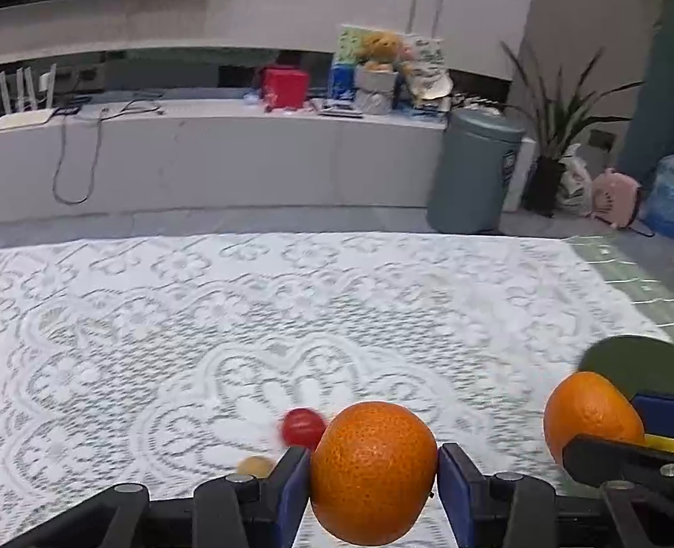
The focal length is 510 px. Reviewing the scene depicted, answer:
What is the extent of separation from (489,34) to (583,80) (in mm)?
479

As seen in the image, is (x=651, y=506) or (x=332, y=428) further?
(x=332, y=428)

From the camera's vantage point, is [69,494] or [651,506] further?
[69,494]

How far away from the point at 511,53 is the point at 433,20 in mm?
364

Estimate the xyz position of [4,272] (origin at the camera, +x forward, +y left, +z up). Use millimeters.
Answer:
(455, 352, 12)

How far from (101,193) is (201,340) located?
4.102ft

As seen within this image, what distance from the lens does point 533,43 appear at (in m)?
1.809

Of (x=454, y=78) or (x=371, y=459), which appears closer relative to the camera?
(x=371, y=459)

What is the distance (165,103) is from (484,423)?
153.1 cm

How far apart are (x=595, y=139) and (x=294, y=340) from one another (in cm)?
227.3

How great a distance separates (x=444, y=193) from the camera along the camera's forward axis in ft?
5.357

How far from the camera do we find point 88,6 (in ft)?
4.416

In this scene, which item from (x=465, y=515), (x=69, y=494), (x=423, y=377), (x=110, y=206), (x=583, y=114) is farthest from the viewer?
(x=583, y=114)

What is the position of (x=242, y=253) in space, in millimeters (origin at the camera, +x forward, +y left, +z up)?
(535, 100, 23)

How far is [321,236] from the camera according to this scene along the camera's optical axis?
23.20 inches

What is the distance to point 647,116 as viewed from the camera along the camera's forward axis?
6.937 ft

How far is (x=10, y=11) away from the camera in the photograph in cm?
125.0

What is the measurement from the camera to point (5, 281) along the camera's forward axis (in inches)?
17.44

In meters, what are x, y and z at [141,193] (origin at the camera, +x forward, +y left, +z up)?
(1.489, 0.606, 0.258)

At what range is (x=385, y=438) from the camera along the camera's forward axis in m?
0.134

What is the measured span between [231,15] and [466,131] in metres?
0.859

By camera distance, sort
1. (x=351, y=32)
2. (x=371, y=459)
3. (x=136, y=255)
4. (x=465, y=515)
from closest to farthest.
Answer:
(x=465, y=515)
(x=371, y=459)
(x=136, y=255)
(x=351, y=32)

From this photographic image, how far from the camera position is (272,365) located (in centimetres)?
38.5
